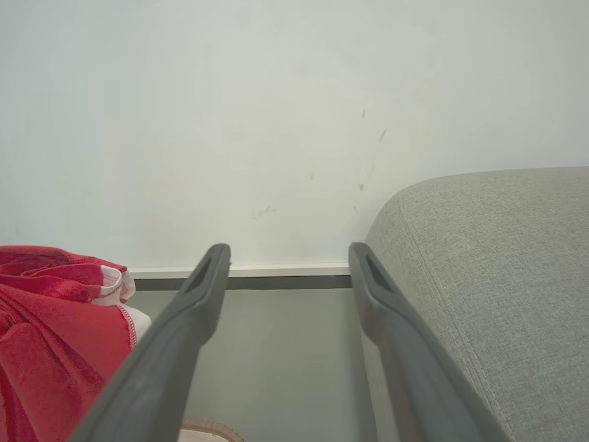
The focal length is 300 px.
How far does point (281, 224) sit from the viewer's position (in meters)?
0.587

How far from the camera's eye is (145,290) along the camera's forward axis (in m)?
0.704

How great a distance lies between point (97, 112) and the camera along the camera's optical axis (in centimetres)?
51.1

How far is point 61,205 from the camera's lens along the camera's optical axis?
60.8 cm

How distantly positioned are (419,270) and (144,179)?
0.509m

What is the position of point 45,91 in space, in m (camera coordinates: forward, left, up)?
(0.499, 0.415, 0.215)

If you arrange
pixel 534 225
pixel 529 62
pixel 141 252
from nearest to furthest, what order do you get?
1. pixel 534 225
2. pixel 529 62
3. pixel 141 252

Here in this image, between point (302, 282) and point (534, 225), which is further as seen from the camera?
point (302, 282)

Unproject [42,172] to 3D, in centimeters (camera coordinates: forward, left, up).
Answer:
(57.4, 48.6, 9.5)

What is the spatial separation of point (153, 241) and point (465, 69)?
25.16 inches

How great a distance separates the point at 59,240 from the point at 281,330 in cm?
53.0

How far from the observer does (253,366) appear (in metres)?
0.524

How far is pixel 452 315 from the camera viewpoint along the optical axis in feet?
0.702

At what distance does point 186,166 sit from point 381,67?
0.359 m

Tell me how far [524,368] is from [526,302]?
4.9 cm

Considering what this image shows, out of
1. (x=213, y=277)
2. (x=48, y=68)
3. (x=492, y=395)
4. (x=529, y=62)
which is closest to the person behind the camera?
(x=213, y=277)

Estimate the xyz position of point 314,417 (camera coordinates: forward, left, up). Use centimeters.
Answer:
(44.2, -3.1, -31.0)

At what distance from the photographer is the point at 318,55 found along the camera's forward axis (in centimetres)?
44.4

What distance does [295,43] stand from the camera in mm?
439

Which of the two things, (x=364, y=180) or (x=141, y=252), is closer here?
(x=364, y=180)

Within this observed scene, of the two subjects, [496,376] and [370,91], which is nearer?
[496,376]

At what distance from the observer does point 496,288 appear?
0.210 metres

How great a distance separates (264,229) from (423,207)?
0.341 meters
